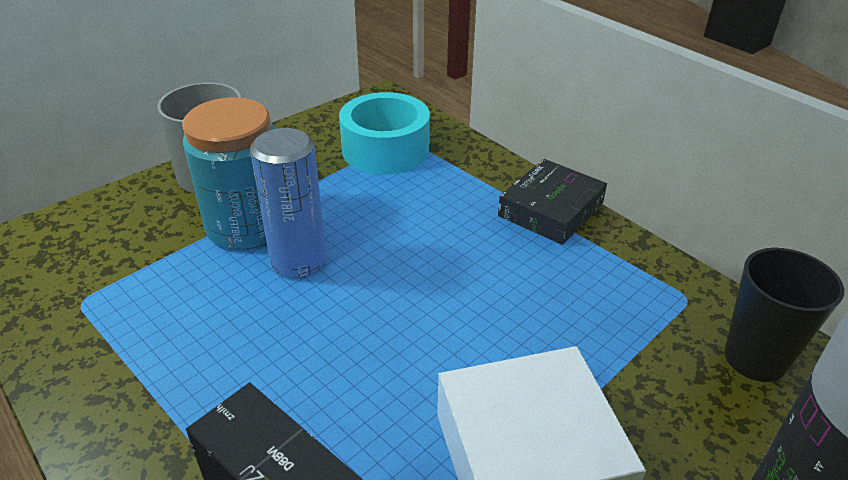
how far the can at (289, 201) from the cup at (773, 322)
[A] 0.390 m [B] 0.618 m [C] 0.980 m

[A] 0.390 m

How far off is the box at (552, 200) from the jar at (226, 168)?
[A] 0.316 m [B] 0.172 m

[A] 0.316 m

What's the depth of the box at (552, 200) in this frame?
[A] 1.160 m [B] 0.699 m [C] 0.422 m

[B] 0.699 m

